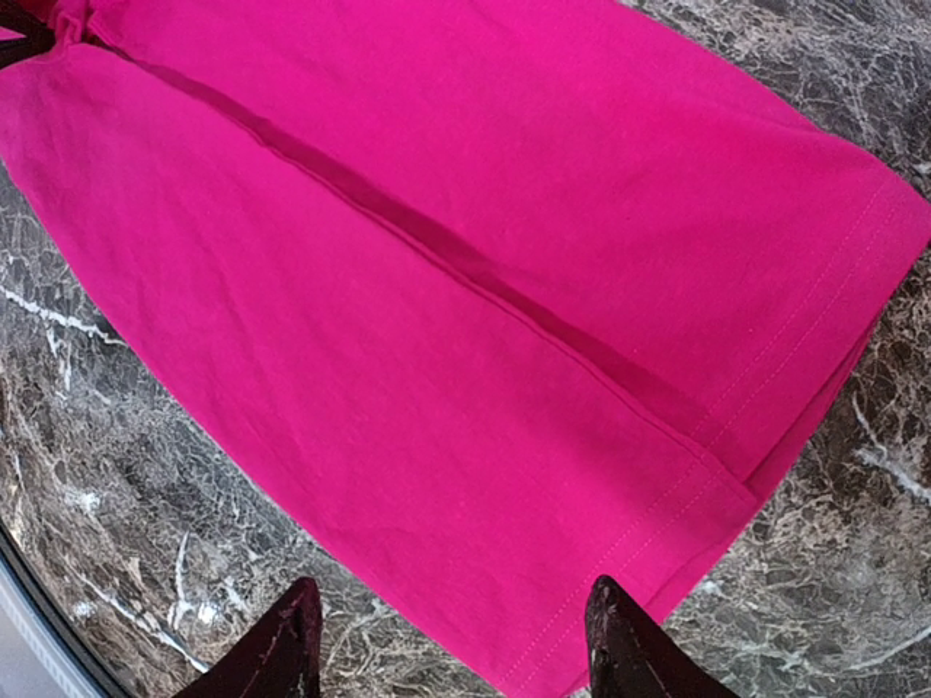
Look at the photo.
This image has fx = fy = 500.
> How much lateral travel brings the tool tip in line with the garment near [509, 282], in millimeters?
17mm right
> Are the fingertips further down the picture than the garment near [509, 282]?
yes
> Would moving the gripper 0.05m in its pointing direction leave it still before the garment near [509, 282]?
yes
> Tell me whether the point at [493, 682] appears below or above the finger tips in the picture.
below
